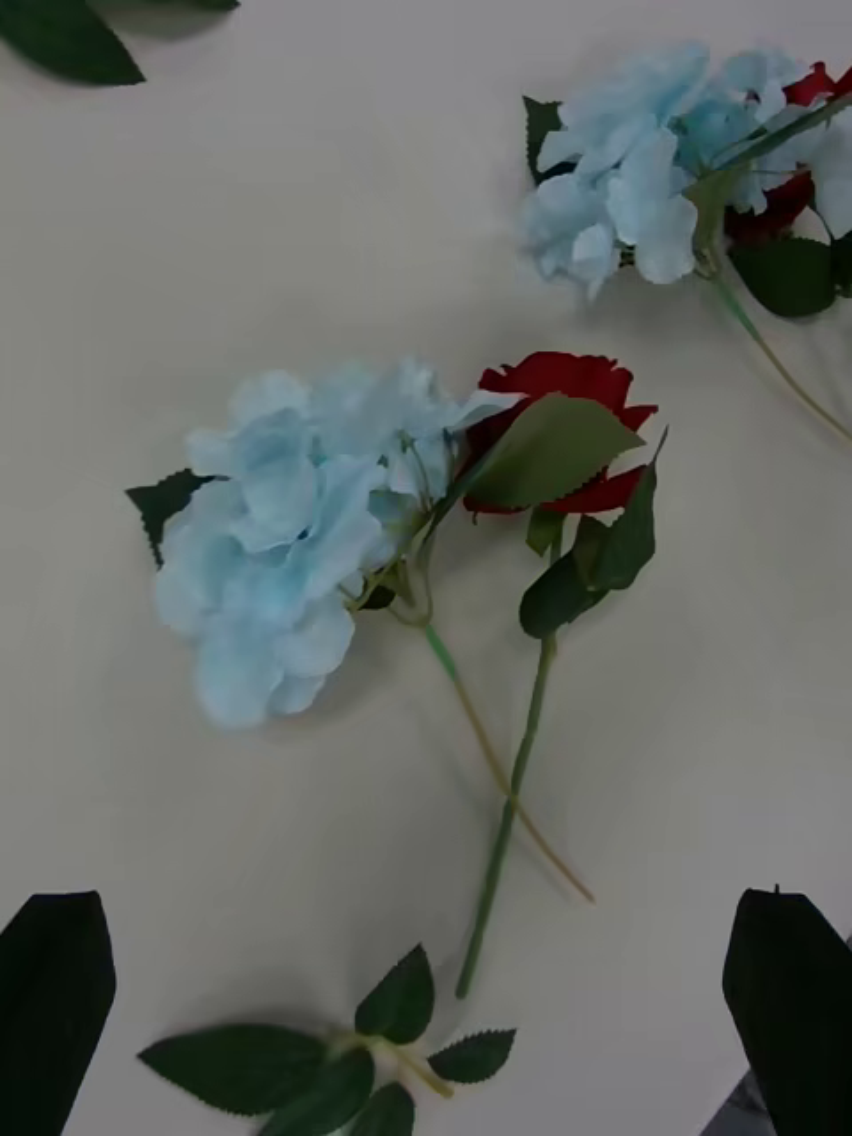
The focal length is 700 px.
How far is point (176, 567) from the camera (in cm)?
26.1
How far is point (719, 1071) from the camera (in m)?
0.39
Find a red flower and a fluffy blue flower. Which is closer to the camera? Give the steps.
Red flower: at (536, 377), depth ≈ 30.3 cm
Fluffy blue flower: at (267, 574), depth ≈ 25.8 cm
Compare the depths: 25.8 < 30.3
Closer: fluffy blue flower
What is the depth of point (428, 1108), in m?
0.33
